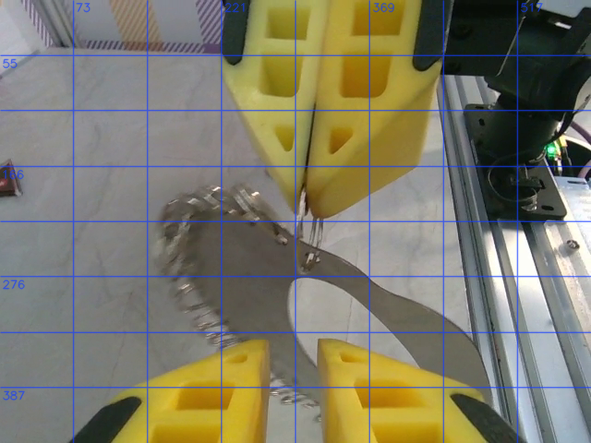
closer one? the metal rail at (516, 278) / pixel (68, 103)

The metal rail at (516, 278) is nearer.

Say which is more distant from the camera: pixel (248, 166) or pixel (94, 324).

Looks like pixel (248, 166).

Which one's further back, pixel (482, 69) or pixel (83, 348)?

Pixel (83, 348) is the more distant one.

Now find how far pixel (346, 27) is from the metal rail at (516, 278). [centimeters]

I get 30.3cm.

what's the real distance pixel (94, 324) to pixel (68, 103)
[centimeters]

I'd say 39.8cm.

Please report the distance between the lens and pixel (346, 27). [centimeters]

Pixel (346, 27) sits about 7.8cm away.

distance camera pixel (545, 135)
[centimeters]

That's 35.2cm.

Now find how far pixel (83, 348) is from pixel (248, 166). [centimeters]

roughly 24.3cm

